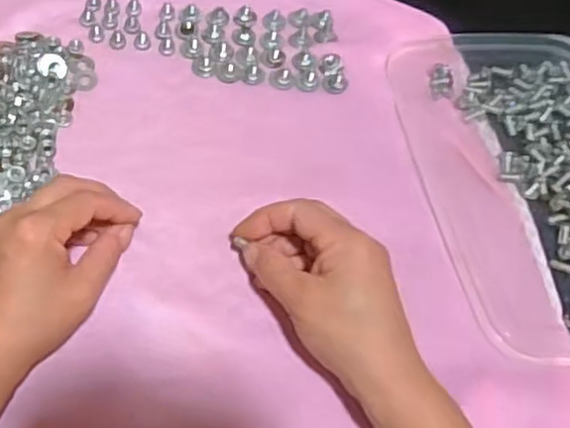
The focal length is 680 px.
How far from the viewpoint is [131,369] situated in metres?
0.381

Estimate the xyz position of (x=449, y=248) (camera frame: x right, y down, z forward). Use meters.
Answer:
(0.099, 0.019, 0.465)

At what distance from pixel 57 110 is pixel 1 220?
0.129 meters

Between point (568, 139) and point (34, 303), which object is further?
point (568, 139)

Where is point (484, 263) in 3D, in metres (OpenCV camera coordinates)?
(0.118, 0.028, 0.464)

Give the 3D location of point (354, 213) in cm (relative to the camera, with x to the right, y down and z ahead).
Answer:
(4.2, -0.2, 46.6)

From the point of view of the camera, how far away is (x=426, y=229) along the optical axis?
46.9 cm

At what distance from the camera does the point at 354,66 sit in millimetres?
516

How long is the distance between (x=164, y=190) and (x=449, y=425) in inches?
8.18

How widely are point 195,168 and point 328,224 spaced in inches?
4.52

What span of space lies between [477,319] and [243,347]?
5.64 inches

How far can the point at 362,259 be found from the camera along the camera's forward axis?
14.89 inches

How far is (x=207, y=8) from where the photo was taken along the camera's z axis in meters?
0.510

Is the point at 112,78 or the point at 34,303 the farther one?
the point at 112,78

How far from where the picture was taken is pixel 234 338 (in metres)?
0.405

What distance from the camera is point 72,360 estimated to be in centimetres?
37.3

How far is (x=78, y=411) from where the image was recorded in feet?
1.196

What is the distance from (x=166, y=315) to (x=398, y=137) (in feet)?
0.689

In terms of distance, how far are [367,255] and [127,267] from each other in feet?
0.462

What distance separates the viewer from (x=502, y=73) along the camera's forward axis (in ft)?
1.751
